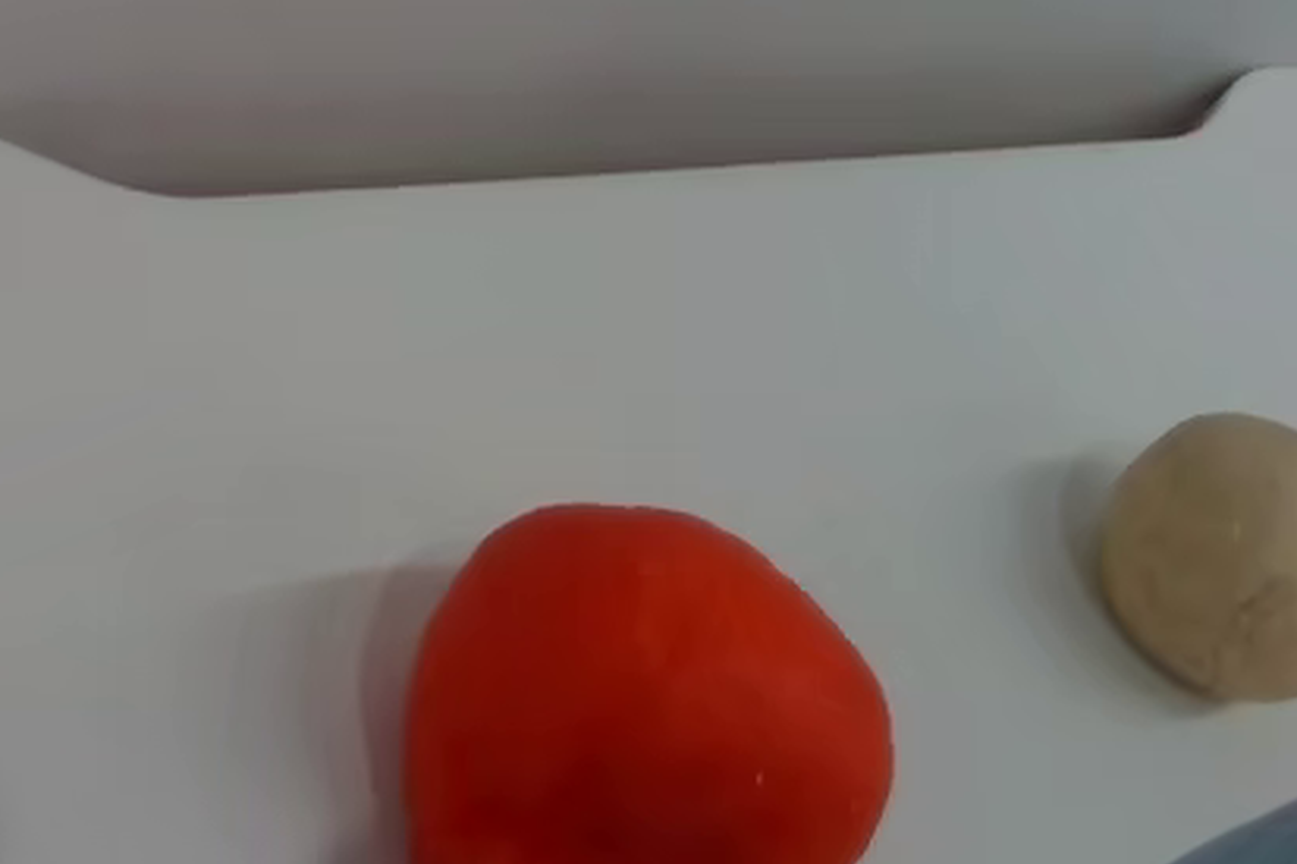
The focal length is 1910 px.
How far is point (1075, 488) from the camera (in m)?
0.445
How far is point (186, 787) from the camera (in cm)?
33.2
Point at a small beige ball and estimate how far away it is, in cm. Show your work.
Position in the image: (1248, 538)
Edge pixels: (1245, 416), (1245, 699)
Size in the image = 699 - 416 = 283 px
Physical size ≈ 6.0 cm
Depth = focal length × physical size / size in the image = 1910 × 6.0 / 283 = 40.5 cm
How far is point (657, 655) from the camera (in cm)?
30.5
